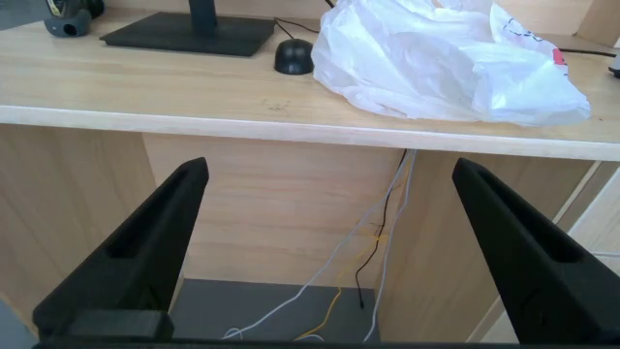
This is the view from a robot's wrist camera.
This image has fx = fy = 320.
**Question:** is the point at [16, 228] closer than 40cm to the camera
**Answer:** No

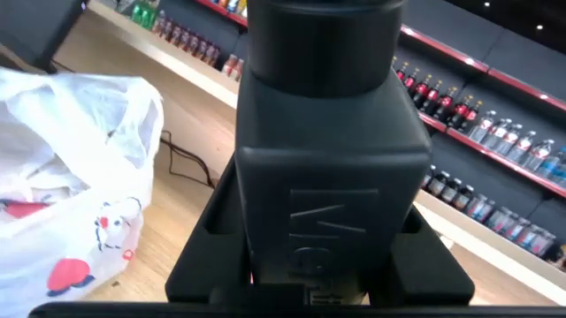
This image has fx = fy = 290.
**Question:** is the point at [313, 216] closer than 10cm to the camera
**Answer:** Yes

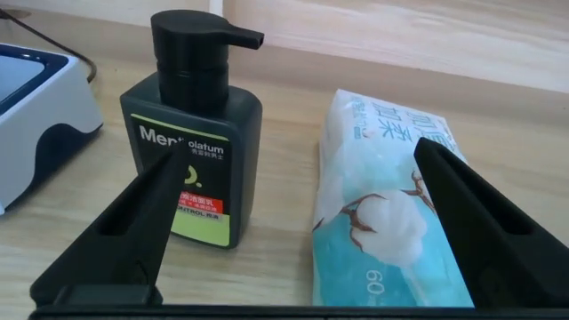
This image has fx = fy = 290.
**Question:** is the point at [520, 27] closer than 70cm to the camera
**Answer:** Yes

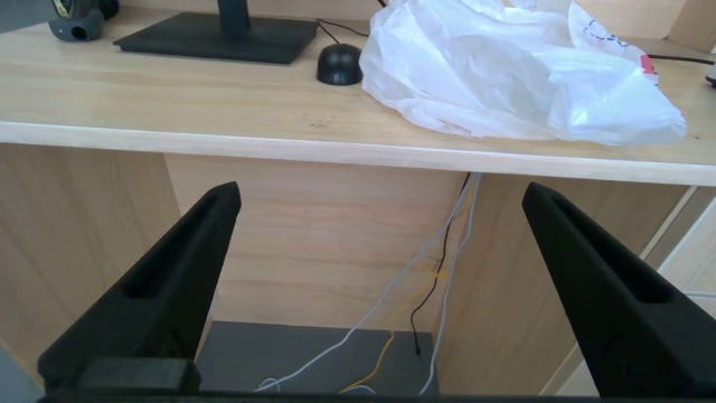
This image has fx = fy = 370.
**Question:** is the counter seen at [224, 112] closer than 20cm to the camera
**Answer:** No

